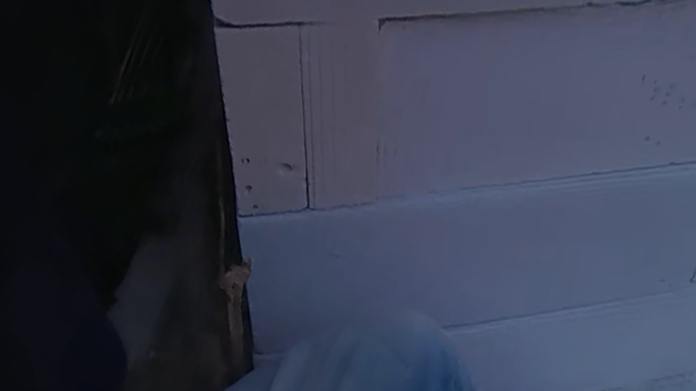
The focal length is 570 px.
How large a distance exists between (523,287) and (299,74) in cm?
43.2

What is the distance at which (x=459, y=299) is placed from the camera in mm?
729

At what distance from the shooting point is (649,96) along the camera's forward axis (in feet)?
2.16

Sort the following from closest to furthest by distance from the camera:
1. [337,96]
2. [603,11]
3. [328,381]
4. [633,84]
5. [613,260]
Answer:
[328,381]
[337,96]
[603,11]
[633,84]
[613,260]

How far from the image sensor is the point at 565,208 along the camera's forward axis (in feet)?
2.27

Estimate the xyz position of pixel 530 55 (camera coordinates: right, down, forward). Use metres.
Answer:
(0.233, -0.178, 0.730)

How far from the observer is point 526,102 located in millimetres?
874

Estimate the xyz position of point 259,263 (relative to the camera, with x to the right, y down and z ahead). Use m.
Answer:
(-0.095, 0.073, 0.616)

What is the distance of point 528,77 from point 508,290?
0.977ft

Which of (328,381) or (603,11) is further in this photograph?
(603,11)

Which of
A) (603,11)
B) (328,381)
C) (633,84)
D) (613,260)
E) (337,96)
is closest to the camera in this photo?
(328,381)

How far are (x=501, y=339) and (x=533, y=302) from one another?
7.3cm

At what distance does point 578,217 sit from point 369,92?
0.33 m

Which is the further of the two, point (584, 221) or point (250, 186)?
point (584, 221)

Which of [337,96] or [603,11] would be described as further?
[603,11]

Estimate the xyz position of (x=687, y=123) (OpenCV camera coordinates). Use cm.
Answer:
(41.1, -8.7, 69.2)

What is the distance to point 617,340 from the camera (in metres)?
0.83

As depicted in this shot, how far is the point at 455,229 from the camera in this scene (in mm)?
680

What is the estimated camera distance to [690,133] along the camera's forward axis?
0.70m

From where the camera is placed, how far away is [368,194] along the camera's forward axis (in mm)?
605

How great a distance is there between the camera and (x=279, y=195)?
586 mm

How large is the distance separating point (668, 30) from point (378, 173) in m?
0.39

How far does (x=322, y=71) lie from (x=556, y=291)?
45.3 centimetres
